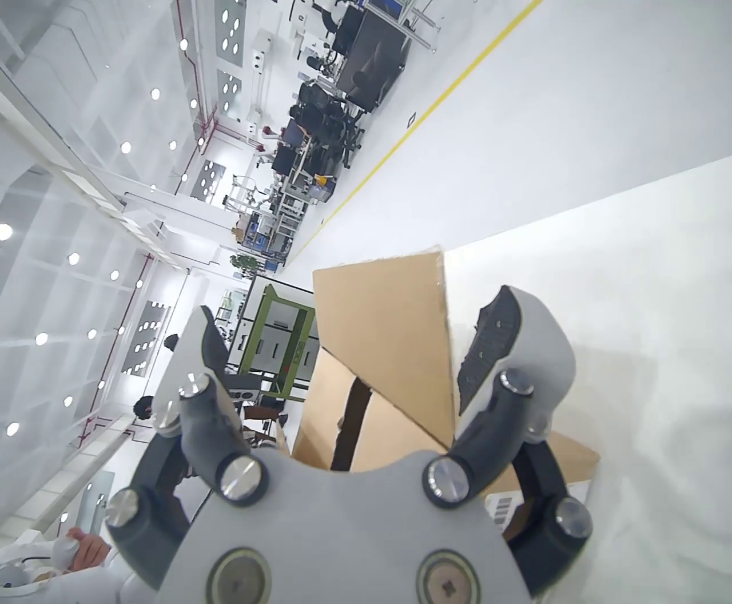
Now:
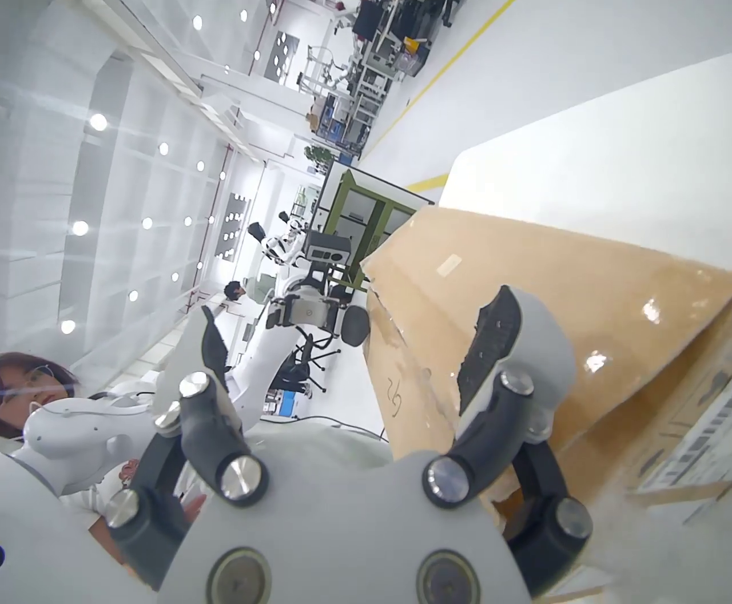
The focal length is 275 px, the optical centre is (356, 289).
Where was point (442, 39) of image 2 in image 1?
[344, 176]
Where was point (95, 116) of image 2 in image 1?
[1, 225]
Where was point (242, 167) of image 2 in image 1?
[163, 274]
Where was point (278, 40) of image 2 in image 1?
[206, 167]
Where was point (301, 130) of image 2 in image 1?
[227, 241]
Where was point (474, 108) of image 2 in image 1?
[378, 227]
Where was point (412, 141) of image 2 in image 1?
[331, 251]
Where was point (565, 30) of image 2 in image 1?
[434, 173]
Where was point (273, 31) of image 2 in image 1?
[201, 159]
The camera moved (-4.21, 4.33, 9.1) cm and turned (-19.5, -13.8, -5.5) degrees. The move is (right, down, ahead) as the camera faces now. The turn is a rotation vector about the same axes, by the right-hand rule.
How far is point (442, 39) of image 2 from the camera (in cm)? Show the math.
In image 1: (344, 176)
Lens distortion: too large to triangulate
Depth ≈ 297.2 cm
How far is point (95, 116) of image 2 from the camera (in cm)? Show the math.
In image 1: (1, 225)
Lens distortion: too large to triangulate
Depth ≈ 354.6 cm
